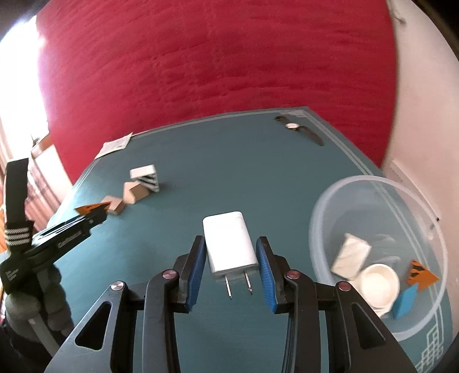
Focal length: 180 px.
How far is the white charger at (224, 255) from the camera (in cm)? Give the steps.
Real span ~ 2.8 cm
Endpoints: (208, 260), (253, 249)
Apparent span = sqrt((253 - 208)**2 + (260 - 249)**2) = 46 px
Depth = focal length * real span / apparent span = 180 * 2.8 / 46 = 11.0 cm
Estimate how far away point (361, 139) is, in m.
0.59
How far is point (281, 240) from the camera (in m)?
0.20
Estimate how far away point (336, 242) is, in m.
0.18
